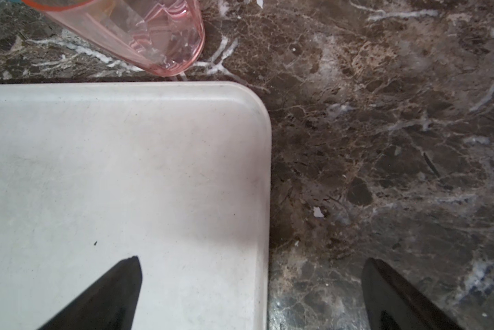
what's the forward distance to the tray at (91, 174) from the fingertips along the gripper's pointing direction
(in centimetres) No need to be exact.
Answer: 9
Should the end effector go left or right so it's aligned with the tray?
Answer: left
